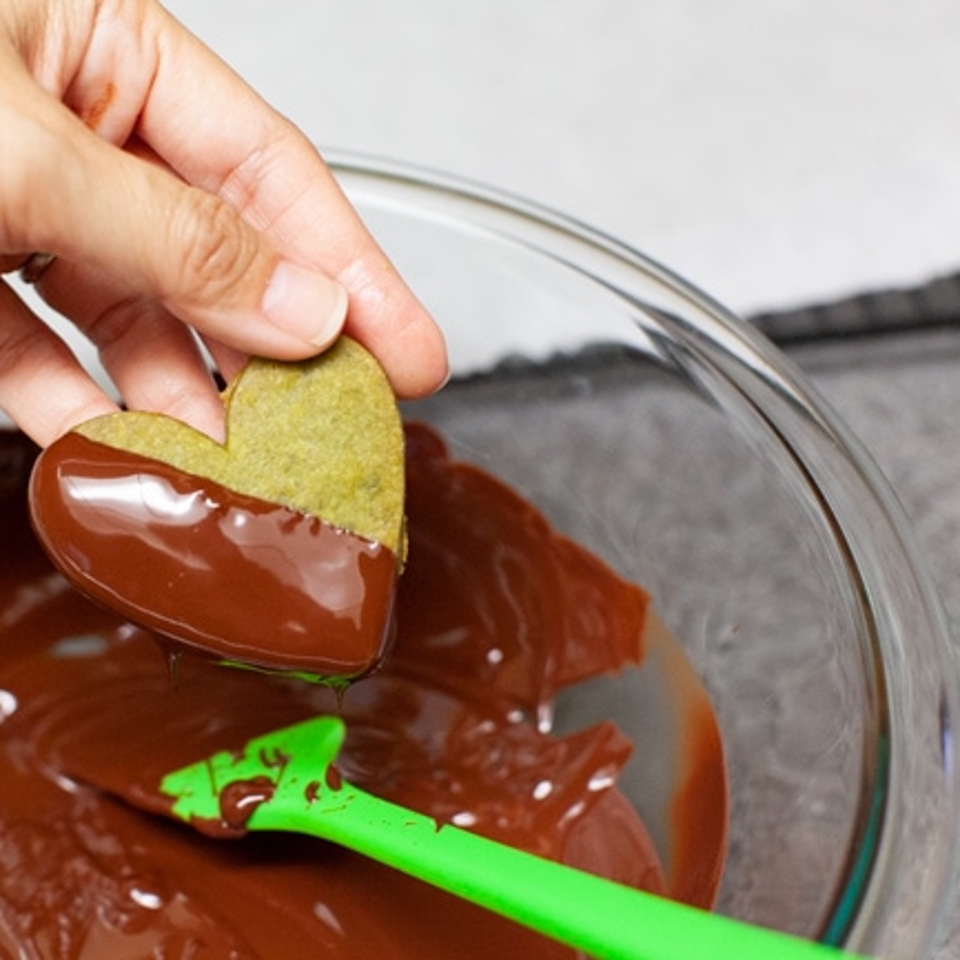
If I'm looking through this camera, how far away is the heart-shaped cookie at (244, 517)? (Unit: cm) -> About 34 cm from the camera.
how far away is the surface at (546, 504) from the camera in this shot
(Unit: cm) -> 42 cm.
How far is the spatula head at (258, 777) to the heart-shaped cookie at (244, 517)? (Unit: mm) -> Around 62 mm.
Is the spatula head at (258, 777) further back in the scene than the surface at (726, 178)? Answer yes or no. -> No
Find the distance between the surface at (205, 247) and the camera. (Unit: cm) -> 33 cm from the camera.
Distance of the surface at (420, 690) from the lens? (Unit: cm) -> Close to 41 cm.
